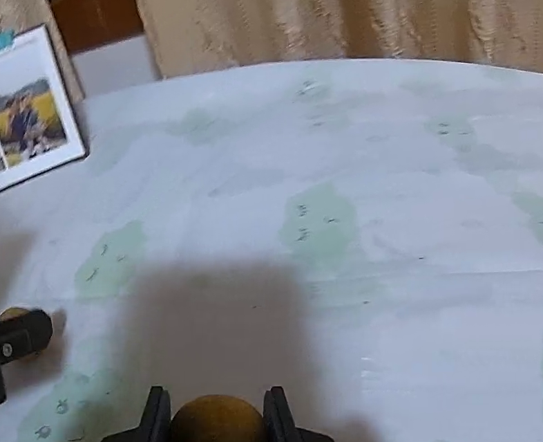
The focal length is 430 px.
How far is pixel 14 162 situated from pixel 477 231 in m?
0.394

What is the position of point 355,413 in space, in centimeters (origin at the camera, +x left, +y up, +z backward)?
(-3.3, -7.0, -14.4)

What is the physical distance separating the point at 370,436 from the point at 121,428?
0.098m

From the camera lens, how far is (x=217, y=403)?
0.104m

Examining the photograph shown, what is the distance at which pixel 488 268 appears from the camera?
0.643 ft

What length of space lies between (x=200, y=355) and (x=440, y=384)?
0.335ft

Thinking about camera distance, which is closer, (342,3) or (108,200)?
(108,200)

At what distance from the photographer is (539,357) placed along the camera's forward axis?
15.0cm

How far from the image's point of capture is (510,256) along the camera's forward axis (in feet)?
0.659

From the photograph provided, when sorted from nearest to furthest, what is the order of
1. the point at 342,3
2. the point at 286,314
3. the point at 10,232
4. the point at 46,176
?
1. the point at 286,314
2. the point at 10,232
3. the point at 46,176
4. the point at 342,3

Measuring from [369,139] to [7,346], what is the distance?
276 mm

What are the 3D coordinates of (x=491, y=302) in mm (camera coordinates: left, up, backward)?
(-104, -33, -178)

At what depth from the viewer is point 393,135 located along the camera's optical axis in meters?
0.319

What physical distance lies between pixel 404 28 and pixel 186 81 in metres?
0.435

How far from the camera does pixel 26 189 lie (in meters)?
0.349

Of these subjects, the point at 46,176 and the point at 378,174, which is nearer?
the point at 378,174

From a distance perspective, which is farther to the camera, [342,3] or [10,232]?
[342,3]

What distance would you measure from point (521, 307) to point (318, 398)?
10.7cm

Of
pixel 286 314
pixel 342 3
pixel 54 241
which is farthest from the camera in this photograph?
pixel 342 3

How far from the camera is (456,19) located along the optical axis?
1.873 ft

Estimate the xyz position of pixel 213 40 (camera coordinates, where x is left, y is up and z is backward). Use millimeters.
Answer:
(85, 297, -646)

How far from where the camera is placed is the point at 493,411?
13.5 centimetres

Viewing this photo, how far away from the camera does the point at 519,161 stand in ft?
0.903
